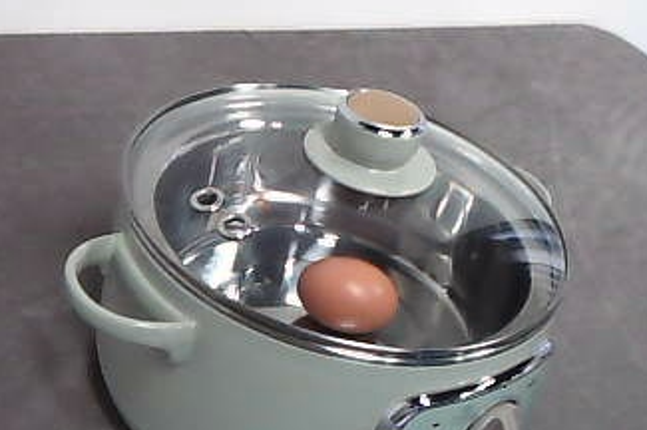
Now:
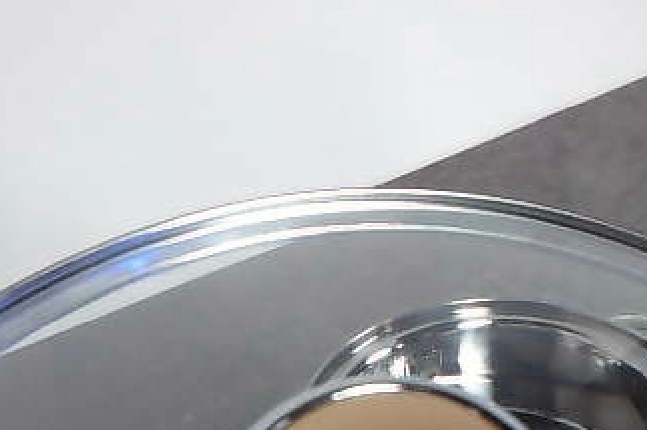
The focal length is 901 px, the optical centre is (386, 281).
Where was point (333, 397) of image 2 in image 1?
moved
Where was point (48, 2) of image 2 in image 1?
out of view
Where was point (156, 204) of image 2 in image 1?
out of view
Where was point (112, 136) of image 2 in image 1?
out of view
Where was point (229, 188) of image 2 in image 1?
out of view
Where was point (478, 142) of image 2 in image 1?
[353, 26]
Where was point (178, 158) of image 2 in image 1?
out of view
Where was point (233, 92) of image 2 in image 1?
out of view
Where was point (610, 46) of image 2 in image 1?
out of view
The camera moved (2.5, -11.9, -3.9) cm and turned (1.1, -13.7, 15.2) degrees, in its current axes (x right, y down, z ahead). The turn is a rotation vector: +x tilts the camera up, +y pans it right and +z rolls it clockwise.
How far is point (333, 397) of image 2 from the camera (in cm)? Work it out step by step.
In image 1: it moved, so can't triangulate
Depth by eye ~ 11.3 cm
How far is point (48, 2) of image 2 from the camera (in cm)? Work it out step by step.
In image 1: out of view, so can't triangulate
Depth by eye ~ 71.8 cm
